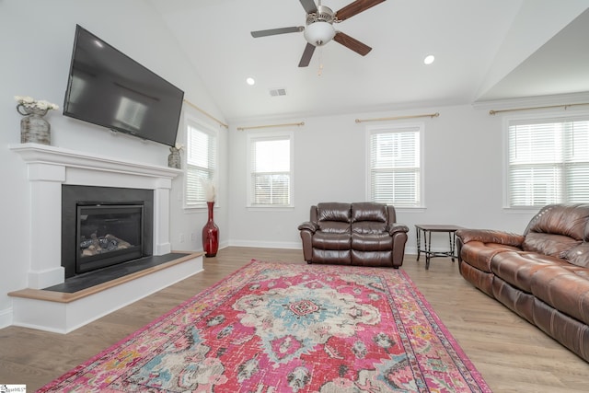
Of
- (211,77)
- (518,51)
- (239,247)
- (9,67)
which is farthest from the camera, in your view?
(239,247)

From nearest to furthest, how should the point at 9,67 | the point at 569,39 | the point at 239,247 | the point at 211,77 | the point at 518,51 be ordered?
the point at 9,67 < the point at 569,39 < the point at 518,51 < the point at 211,77 < the point at 239,247

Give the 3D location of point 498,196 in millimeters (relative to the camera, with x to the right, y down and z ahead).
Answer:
(3582, 0, 4258)

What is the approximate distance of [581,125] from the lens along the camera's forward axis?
395cm

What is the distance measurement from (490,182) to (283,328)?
4468 millimetres

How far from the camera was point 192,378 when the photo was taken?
53.0 inches

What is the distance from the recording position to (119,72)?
2549 mm

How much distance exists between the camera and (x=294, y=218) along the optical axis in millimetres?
5059

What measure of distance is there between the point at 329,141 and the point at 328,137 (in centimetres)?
8

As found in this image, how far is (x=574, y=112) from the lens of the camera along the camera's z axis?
3941mm

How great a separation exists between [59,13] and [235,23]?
1.98 m

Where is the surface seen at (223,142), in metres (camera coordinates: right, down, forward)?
(-1.52, -1.16, 5.16)

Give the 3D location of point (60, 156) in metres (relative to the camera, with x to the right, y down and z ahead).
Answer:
(-2.04, -0.35, 2.12)

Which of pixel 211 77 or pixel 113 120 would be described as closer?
pixel 113 120

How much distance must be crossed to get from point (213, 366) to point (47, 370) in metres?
0.96

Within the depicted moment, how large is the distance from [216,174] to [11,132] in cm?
304

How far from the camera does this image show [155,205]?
3.34m

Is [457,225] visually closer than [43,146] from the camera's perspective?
No

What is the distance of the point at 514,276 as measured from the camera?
82.4 inches

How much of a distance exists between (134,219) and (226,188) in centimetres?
237

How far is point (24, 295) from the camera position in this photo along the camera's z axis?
1.87 meters

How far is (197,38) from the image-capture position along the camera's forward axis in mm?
3738

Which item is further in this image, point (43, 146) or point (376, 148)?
point (376, 148)
